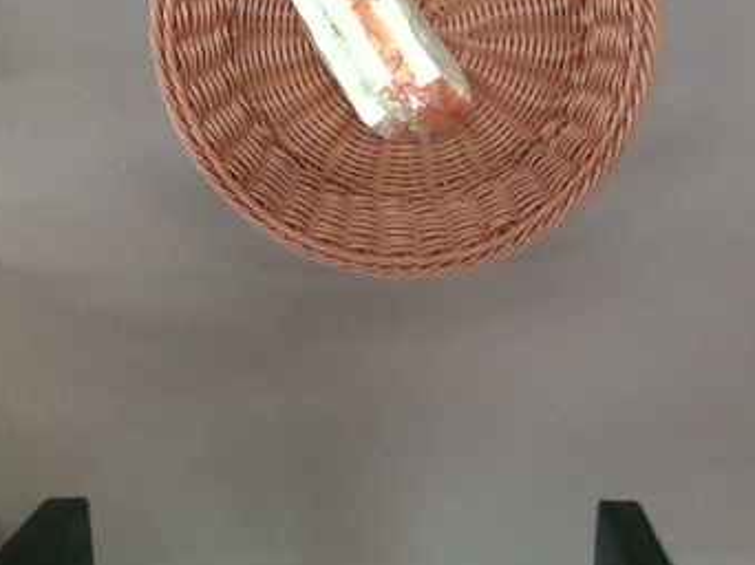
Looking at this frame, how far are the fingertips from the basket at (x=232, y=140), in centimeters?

39.8 centimetres.

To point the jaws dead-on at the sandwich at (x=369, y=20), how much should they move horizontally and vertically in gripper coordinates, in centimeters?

Left by 0.9 centimetres, up by 11.7 centimetres.

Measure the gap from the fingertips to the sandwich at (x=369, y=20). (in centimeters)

32.7 centimetres.

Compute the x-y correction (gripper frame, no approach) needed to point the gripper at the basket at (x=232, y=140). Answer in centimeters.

Left by 9.8 centimetres, up by 5.1 centimetres.

